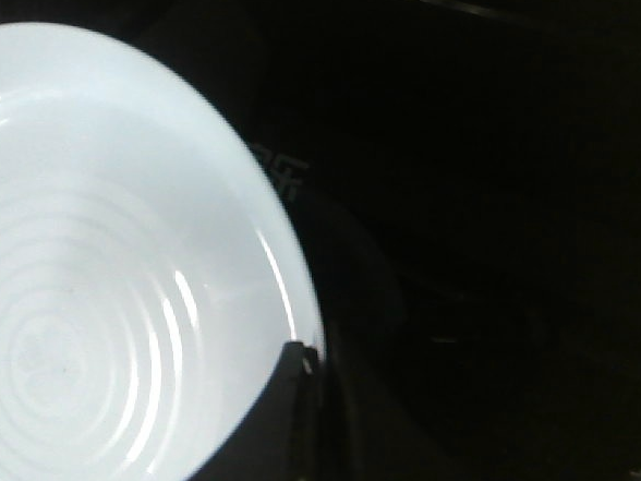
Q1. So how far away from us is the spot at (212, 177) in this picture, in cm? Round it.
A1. about 13cm

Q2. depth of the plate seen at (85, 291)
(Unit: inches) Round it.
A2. about 5in

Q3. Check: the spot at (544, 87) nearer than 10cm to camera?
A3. no

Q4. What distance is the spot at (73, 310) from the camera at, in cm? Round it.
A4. about 14cm

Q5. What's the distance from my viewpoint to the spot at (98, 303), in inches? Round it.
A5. about 5in

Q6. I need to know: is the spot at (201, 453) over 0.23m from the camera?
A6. no

